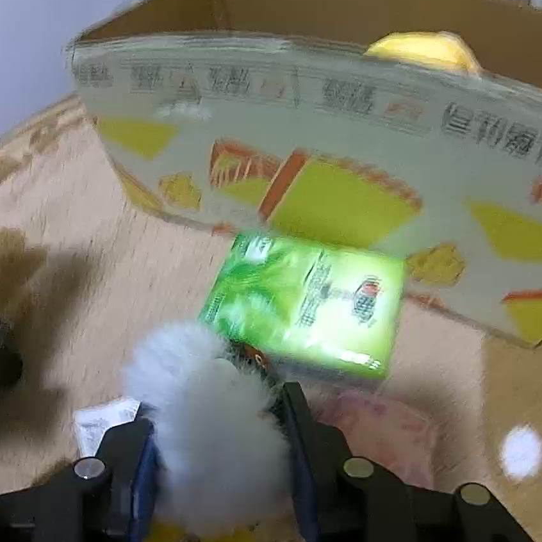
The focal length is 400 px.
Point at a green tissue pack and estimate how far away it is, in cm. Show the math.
Location: (307, 309)
Edge pixels: (211, 286), (396, 321)
Span in pixels = √((396 − 211)² + (321 − 286)²) = 188 px
True span ≈ 7.3 cm
Distance = focal length × true span / span in pixels = 400 × 7.3 / 188 = 15.5 cm
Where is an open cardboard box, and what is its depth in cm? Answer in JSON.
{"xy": [353, 149], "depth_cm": 12.0}
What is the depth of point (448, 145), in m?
0.097
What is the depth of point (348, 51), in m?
0.091
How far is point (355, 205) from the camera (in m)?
0.141
